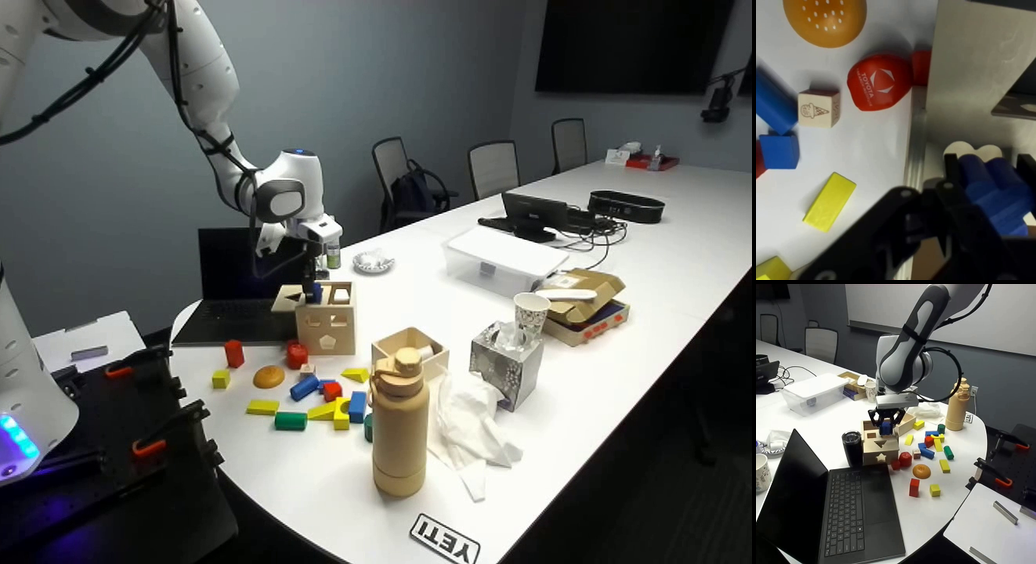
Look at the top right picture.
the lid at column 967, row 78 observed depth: 0.151 m
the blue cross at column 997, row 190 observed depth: 0.130 m
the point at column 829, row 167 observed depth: 0.316 m
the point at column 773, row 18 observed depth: 0.274 m
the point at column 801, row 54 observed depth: 0.282 m
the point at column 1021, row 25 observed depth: 0.143 m
